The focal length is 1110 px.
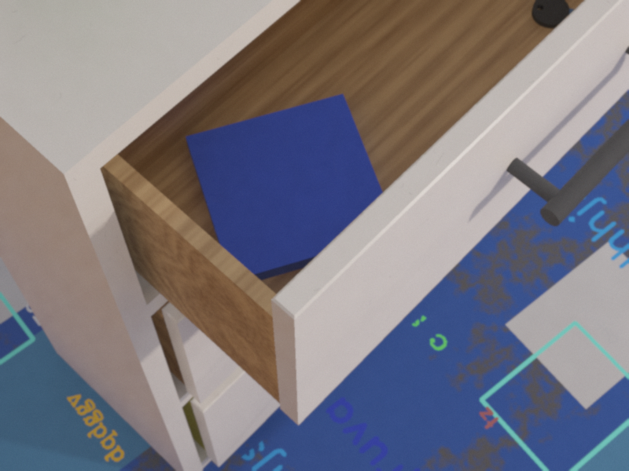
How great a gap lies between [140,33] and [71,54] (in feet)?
0.09

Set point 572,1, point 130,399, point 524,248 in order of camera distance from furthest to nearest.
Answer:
point 524,248 > point 130,399 > point 572,1

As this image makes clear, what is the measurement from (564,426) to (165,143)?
43.4 centimetres

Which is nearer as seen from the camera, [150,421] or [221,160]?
[221,160]

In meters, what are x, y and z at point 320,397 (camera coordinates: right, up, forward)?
(0.003, -0.077, 0.527)

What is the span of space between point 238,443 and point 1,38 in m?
0.46

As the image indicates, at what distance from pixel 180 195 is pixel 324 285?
18.8cm

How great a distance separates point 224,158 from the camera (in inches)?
22.91

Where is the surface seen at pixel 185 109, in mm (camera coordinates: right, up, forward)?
(-67, 66, 581)

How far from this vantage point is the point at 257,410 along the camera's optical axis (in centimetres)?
81.0

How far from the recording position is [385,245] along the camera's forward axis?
1.440ft

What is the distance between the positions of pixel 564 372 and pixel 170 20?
0.54 metres

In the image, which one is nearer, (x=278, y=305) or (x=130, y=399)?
(x=278, y=305)

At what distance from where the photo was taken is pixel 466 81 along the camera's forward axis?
2.020 feet

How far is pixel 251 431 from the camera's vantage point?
32.86 inches

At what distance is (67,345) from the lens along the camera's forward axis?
0.80 meters

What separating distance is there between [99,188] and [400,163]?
19.9 cm

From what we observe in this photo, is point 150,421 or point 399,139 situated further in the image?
point 150,421

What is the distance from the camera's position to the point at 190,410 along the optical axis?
29.65 inches

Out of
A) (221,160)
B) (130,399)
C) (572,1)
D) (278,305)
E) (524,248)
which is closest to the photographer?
(278,305)

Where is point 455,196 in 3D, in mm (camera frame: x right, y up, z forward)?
(60, 17, 474)

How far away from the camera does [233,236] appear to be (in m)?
0.56

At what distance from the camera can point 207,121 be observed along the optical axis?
604mm
